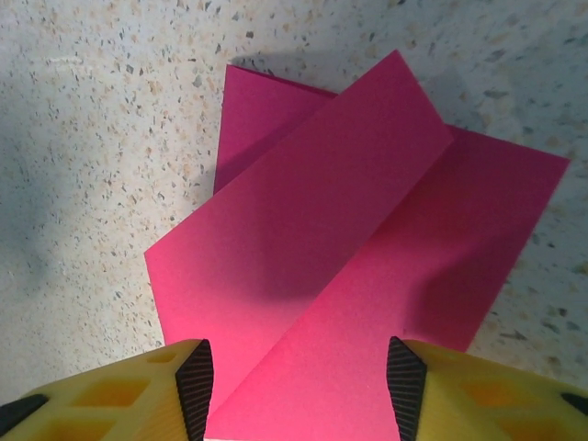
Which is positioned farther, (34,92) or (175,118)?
(34,92)

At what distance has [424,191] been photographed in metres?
0.087

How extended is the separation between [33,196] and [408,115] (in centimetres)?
25.6

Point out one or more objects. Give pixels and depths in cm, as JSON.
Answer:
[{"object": "pink sheet", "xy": [349, 239], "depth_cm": 9.0}]

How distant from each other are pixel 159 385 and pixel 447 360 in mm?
59

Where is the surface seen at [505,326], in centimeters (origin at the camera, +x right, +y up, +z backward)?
(5.1, -2.5, -8.6)

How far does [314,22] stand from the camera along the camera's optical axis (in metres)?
0.093

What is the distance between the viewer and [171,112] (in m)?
0.135

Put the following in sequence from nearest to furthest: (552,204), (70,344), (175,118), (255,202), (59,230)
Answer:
(552,204)
(255,202)
(175,118)
(59,230)
(70,344)

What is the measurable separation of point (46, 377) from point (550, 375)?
416mm

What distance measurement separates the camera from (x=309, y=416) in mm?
130

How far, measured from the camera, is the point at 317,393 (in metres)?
0.124

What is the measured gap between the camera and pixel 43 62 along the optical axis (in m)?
0.182

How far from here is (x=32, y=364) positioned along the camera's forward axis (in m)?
0.363

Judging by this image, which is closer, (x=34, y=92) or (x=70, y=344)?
(x=34, y=92)

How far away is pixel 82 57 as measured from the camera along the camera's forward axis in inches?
6.33

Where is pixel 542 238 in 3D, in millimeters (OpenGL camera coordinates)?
(53, -3, -77)

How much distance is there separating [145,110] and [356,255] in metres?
0.104
